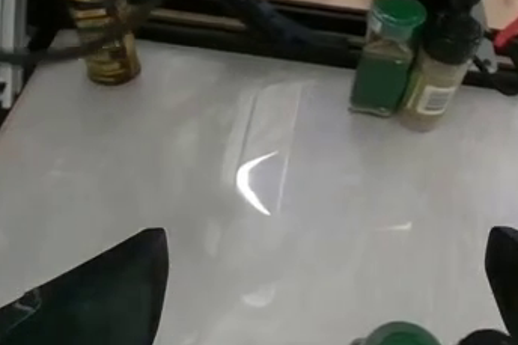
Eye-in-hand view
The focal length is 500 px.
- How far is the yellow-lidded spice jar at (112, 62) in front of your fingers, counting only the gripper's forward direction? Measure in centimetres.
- 34.5 centimetres more.
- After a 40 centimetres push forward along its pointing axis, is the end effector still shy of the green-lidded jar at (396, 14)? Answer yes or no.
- no
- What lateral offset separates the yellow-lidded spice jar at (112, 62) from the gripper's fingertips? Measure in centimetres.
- Close to 17.0 centimetres left.
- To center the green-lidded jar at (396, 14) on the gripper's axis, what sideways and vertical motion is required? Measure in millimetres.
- It's 71 millimetres right and 37 millimetres up.
